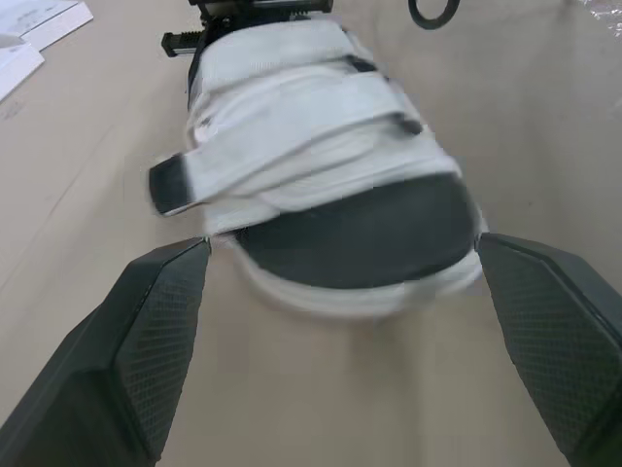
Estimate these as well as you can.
The camera's distance to the surface at column 238, row 82 comes out to 13.9 cm.
Measured point to point, the surface at column 524, row 329 and the surface at column 600, row 345 are 2.1 cm apart.
From the lens, the surface at column 524, row 329 is about 7.9 cm away.
